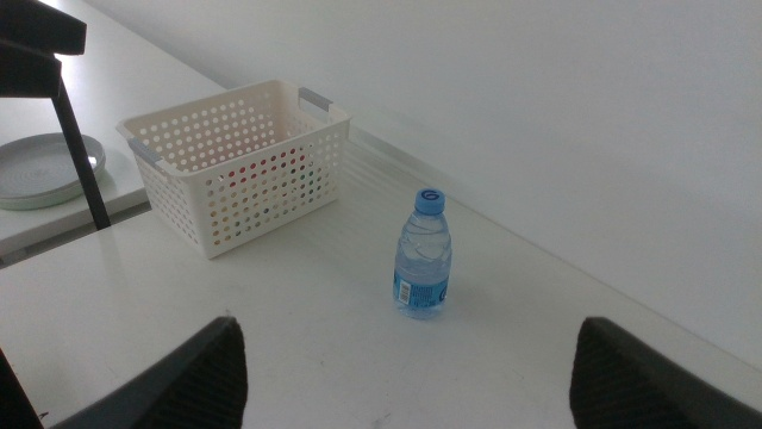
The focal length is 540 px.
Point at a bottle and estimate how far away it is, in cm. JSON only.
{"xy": [424, 246], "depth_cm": 57.8}
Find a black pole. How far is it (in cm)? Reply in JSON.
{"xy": [69, 129], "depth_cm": 64.7}
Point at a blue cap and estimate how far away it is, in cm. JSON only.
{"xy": [430, 197], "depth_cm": 56.3}
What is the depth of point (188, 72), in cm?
119.8
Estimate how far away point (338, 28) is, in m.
0.887
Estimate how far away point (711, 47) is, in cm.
51.2
